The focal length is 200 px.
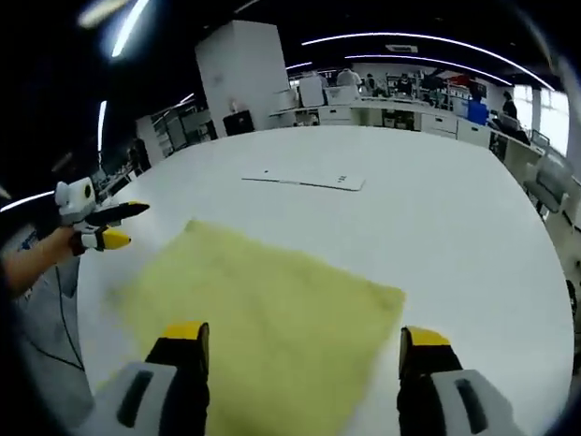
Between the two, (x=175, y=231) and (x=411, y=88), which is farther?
(x=411, y=88)

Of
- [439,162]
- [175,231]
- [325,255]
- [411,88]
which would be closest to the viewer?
[325,255]

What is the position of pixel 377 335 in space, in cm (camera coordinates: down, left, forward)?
(10.0, -7.4, 13.6)

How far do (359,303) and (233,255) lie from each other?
17.4 cm

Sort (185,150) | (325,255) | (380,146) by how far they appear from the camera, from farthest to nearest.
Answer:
(185,150)
(380,146)
(325,255)

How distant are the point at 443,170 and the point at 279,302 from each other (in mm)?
463

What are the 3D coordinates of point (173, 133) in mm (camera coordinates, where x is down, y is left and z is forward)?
(-2616, 3522, 4814)

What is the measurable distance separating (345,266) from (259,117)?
281.6 centimetres

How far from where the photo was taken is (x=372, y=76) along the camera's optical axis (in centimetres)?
413.6

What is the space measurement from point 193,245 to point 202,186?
29.2cm

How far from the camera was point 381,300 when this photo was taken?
0.535 ft

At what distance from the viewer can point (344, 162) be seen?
461mm

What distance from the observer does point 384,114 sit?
3.77 metres

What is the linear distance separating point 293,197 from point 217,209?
160 millimetres

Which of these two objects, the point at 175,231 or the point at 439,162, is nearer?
the point at 175,231

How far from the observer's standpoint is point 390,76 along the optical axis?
12.593ft

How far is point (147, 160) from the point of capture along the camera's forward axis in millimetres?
4442

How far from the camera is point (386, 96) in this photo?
12.998 ft

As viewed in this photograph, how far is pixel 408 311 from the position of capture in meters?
0.15

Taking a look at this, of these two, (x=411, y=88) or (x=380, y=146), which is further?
(x=411, y=88)

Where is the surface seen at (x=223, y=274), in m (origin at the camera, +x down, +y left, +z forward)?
(0.071, 0.087, 0.235)

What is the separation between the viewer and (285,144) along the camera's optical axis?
2.324 feet

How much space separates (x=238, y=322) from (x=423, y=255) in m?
0.22
